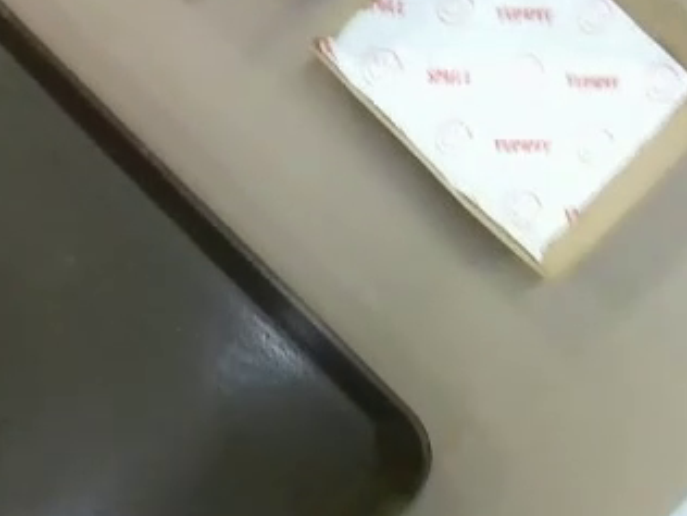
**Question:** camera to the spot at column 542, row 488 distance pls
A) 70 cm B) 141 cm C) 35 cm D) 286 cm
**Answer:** C

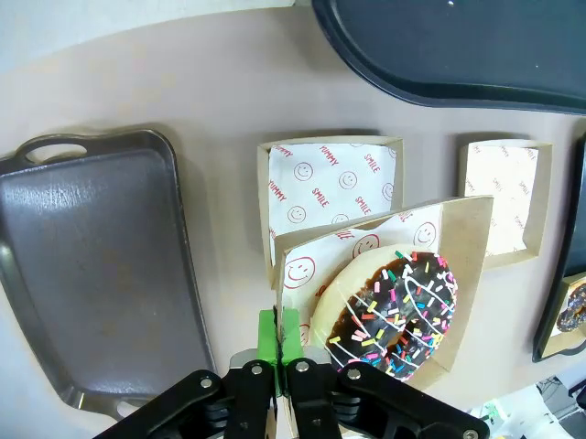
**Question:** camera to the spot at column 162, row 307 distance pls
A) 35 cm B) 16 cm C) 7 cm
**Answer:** A

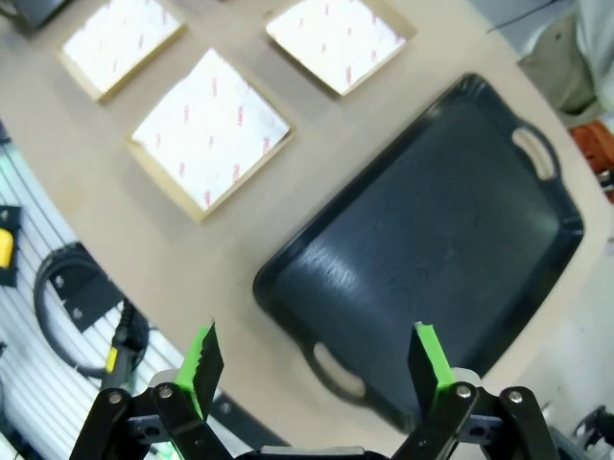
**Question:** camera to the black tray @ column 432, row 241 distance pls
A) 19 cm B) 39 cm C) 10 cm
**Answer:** B

